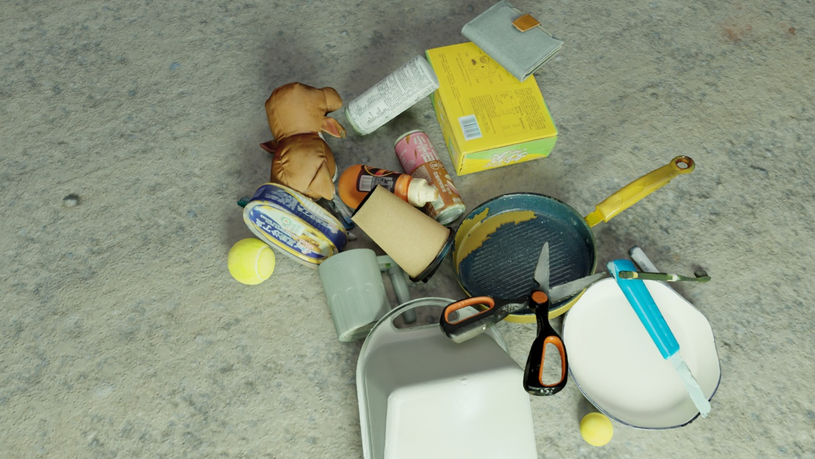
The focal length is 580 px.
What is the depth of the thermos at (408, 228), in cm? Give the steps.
Edges: (358, 206), (441, 262)
Real size across the line of sight ≈ 13.8 cm
Size in pixels = √((441 - 358)² + (262 - 206)²) = 100 px
Distance from the camera = focal length · real size / size in pixels = 580 · 13.8 / 100 = 80.0 cm
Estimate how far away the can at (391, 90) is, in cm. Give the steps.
Edges: (350, 125), (432, 68)
Real size across the line of sight ≈ 15.4 cm
Size in pixels = √((432 - 350)² + (125 - 68)²) = 100 px
Distance from the camera = focal length · real size / size in pixels = 580 · 15.4 / 100 = 89.3 cm
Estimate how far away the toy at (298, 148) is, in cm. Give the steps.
Edges: (306, 84), (306, 196)
Real size across the line of sight ≈ 16.7 cm
Size in pixels = 196 - 84 = 112 px
Distance from the camera = focal length · real size / size in pixels = 580 · 16.7 / 112 = 86.5 cm
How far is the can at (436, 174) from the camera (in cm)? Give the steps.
Edges: (405, 132), (453, 222)
Real size across the line of sight ≈ 15.4 cm
Size in pixels = √((453 - 405)² + (222 - 132)²) = 102 px
Distance from the camera = focal length · real size / size in pixels = 580 · 15.4 / 102 = 87.6 cm
